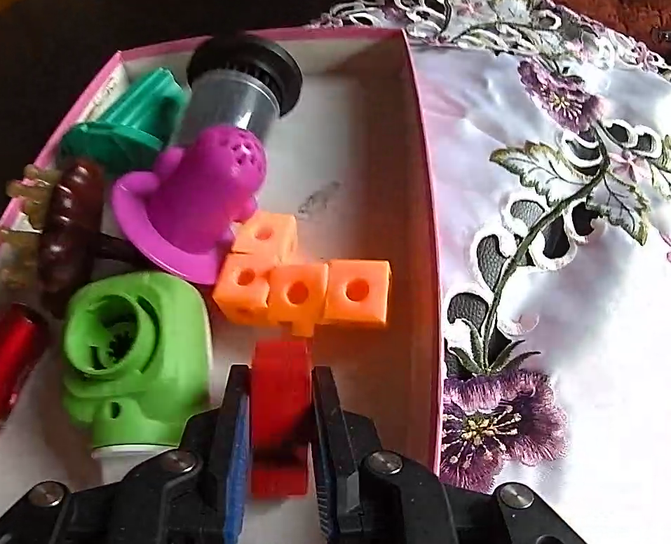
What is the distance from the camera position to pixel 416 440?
123 millimetres

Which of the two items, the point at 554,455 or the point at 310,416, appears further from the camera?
the point at 554,455

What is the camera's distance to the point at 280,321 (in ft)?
0.463

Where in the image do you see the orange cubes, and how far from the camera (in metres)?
[303,291], 0.143 metres

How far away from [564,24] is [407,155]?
22.4 centimetres

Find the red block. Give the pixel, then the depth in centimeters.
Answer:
[280, 417], 10.7 centimeters

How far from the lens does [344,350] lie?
0.498ft

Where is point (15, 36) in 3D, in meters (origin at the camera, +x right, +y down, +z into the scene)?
(-0.397, -0.306, 0.376)

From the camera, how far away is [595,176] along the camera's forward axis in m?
0.204

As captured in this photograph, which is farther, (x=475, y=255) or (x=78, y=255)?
(x=475, y=255)

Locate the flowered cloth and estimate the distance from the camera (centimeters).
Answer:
(632,337), 15.2 centimeters

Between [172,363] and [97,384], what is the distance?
0.082ft

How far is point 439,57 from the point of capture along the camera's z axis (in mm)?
250

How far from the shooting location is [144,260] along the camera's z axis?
14.2cm

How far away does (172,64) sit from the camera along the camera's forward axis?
9.56 inches

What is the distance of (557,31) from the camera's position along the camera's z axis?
0.268 m

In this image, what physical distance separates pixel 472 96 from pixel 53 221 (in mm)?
221

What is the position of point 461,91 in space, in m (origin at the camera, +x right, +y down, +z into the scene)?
(0.076, -0.104, 0.229)

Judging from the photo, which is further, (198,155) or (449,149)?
(449,149)
